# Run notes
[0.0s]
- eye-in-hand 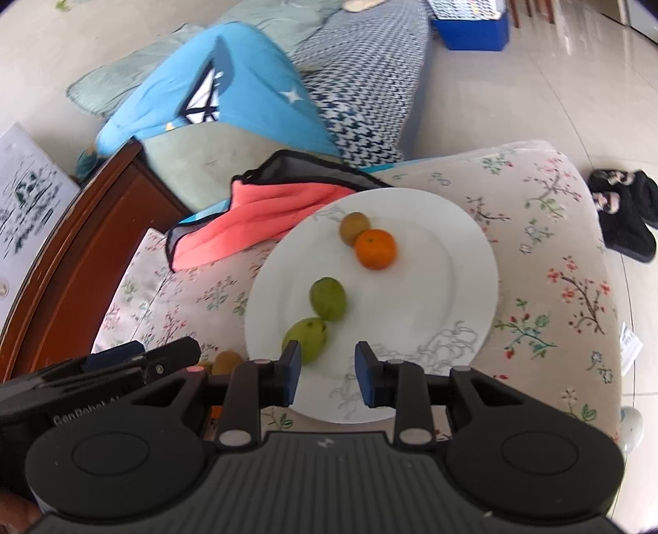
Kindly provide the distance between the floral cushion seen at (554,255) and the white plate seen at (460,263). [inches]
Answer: 3.0
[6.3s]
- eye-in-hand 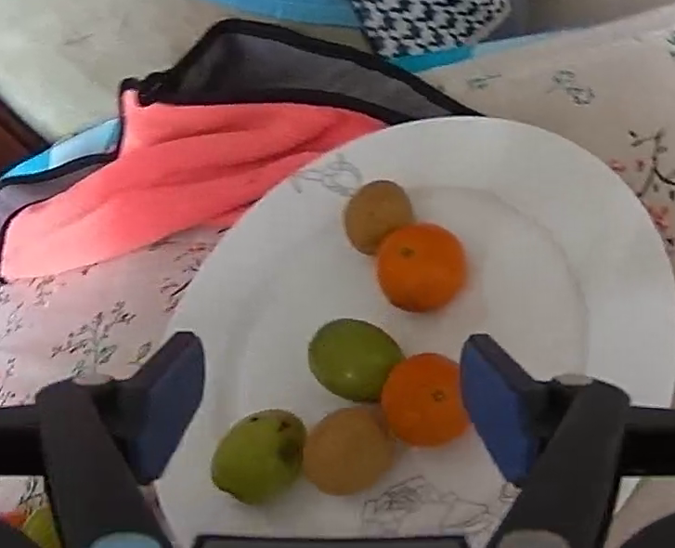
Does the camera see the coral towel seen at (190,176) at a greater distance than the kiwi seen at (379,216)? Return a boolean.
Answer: True
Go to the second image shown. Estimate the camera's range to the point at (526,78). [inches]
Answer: 11.7
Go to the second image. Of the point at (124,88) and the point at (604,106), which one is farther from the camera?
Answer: point at (124,88)
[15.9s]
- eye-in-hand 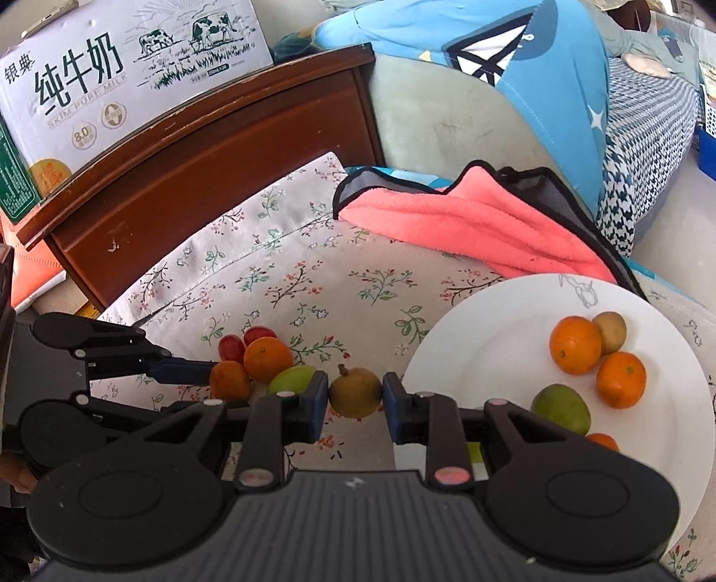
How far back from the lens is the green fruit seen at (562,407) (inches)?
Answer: 5.2
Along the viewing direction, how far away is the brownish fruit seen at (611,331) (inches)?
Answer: 5.9
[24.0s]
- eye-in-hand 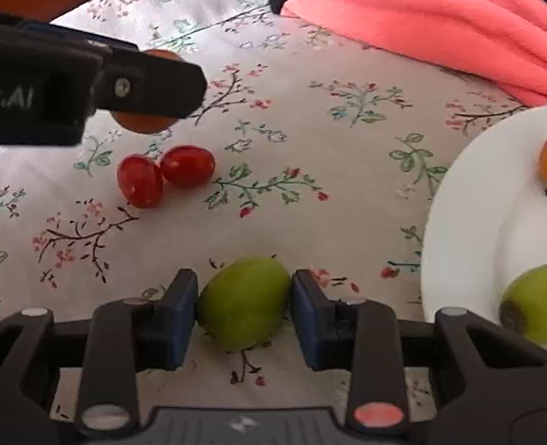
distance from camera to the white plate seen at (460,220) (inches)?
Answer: 6.8
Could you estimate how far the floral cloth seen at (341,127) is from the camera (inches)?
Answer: 9.2
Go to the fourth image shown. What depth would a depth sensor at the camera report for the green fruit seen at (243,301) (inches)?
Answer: 5.3
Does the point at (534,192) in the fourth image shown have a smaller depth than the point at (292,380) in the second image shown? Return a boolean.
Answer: True
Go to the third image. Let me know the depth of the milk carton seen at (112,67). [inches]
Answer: 9.0
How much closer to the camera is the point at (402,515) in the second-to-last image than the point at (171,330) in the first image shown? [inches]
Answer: 11.1
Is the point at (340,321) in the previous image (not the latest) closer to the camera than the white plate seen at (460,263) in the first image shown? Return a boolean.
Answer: False
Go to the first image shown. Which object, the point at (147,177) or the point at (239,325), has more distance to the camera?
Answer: point at (147,177)
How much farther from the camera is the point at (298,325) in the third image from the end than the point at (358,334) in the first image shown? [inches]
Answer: 2.4
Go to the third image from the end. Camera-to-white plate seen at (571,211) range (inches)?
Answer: 9.3
